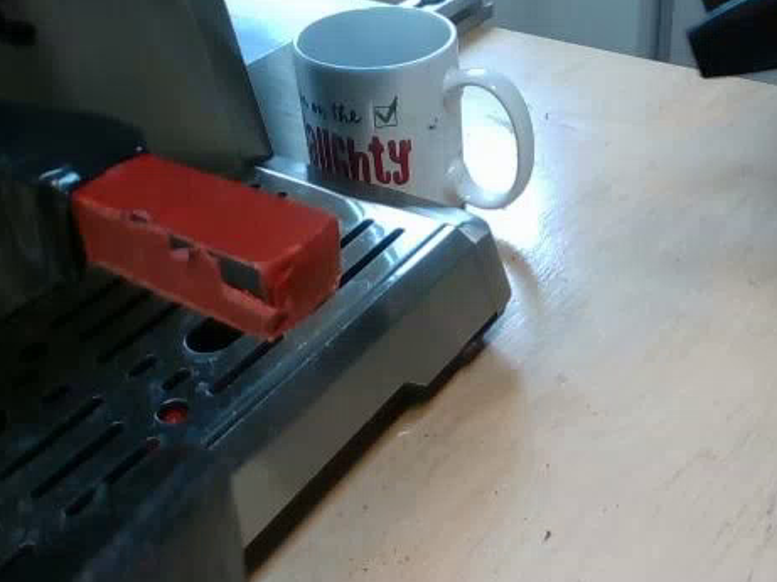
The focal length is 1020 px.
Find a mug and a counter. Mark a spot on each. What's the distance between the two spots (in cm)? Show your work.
Mug: pixel (386, 110), depth ~ 47.9 cm
Counter: pixel (703, 363), depth ~ 44.0 cm
Gap across the image ~ 18.2 cm
Depth gap = 47.9 - 44.0 = 3.9 cm
Distance = sqrt(gap across the image**2 + depth gap**2) = sqrt(18.2**2 + 3.9**2) = 18.6 cm
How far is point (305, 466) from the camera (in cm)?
36.0
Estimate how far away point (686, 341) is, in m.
0.453
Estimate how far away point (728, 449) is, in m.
0.398
